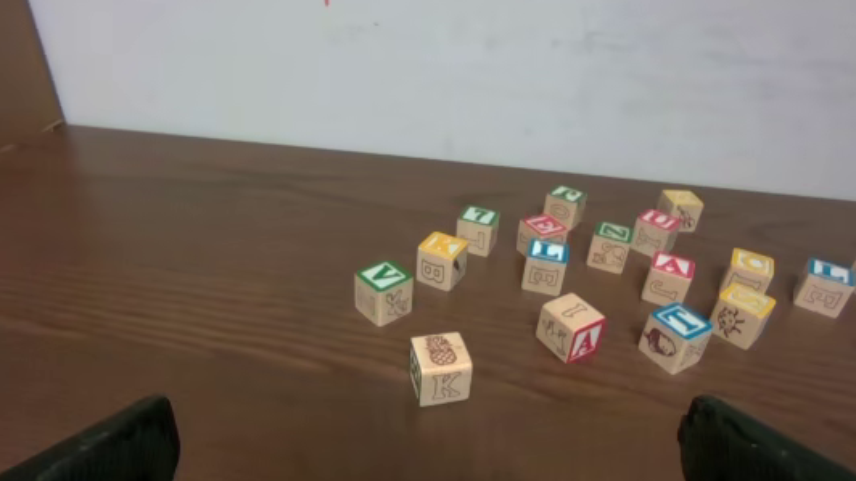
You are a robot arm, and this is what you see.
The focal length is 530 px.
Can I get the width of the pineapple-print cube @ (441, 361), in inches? Just about 1.4 in.
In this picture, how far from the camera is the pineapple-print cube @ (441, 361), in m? Looks like 0.296 m.
